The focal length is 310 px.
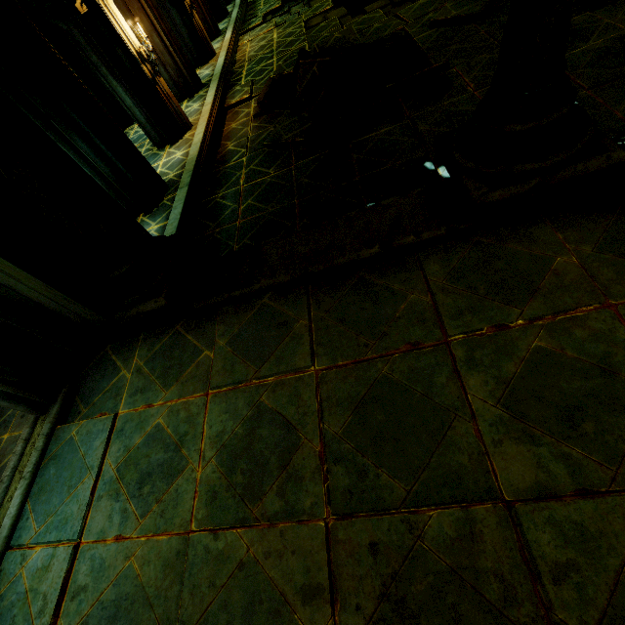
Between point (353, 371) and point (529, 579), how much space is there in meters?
1.57

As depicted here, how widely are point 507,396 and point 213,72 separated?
13405 millimetres

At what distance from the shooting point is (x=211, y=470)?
8.48 feet

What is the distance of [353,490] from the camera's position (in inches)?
85.5

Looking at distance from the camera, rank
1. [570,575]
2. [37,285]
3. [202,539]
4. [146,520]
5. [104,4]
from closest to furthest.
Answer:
[570,575] < [202,539] < [146,520] < [37,285] < [104,4]

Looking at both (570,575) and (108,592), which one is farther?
(108,592)

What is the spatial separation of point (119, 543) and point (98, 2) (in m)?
9.57

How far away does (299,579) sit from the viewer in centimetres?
196

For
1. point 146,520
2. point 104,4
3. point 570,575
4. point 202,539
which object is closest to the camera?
point 570,575

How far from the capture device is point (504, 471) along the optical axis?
1.92 meters

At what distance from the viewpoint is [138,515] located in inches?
102

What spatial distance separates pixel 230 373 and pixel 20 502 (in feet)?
7.76

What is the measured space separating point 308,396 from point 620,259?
2.62 metres

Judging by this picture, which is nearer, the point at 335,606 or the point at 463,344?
the point at 335,606

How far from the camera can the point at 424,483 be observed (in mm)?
2049

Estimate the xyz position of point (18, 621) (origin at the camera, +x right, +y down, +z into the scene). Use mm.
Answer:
(-2295, 2409, 2436)

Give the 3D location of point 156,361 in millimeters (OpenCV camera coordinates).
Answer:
(-1741, 551, 3492)

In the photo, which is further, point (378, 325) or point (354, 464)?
point (378, 325)

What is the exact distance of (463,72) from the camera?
5.87 m

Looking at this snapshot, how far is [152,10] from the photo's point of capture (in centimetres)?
869

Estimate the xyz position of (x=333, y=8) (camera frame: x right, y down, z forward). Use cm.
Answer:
(76, -1102, 1132)

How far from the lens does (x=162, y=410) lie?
122 inches

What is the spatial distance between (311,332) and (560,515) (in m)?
2.06
